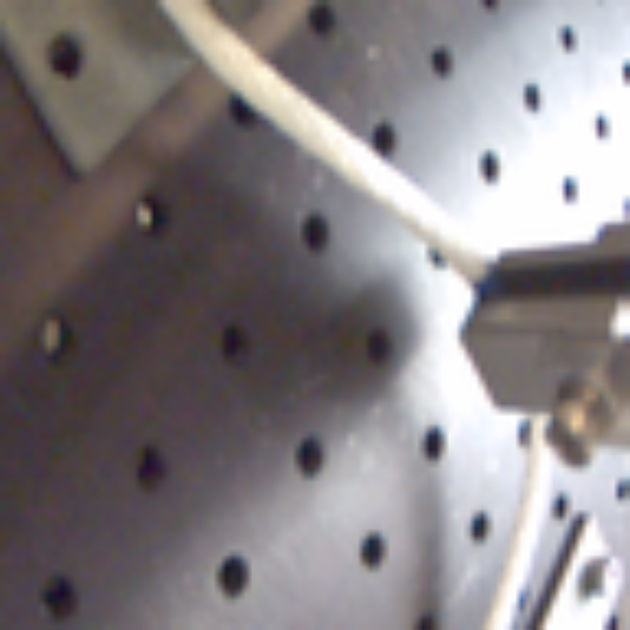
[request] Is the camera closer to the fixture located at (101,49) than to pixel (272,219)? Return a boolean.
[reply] true
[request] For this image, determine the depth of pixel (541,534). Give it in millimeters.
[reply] 182 millimeters
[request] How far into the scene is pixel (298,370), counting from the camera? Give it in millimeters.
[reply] 137 millimeters
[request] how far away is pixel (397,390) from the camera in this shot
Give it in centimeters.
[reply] 15 centimeters
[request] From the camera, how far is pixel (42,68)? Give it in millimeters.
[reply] 105 millimeters
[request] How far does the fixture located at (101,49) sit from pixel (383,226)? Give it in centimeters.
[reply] 7 centimeters
